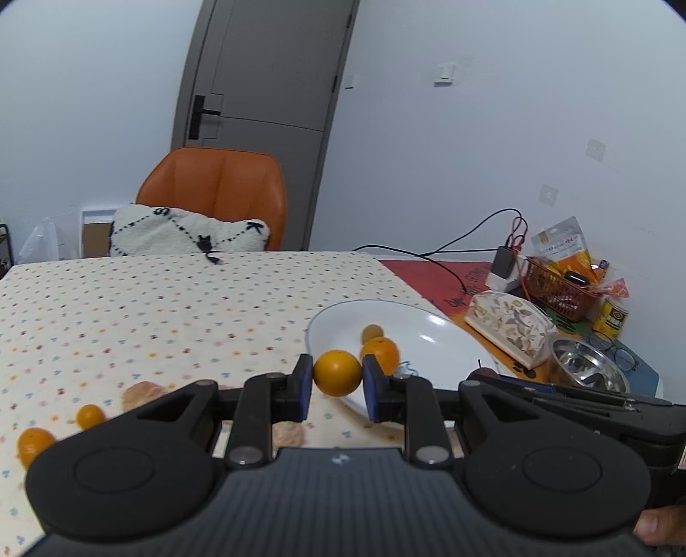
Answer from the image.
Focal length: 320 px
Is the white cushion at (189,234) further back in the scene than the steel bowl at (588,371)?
yep

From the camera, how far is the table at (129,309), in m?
0.325 metres

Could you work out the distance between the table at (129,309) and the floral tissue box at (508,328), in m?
0.501 metres

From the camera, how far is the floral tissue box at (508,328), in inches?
15.9 inches

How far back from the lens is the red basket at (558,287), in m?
0.615 metres

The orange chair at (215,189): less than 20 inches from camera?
nope

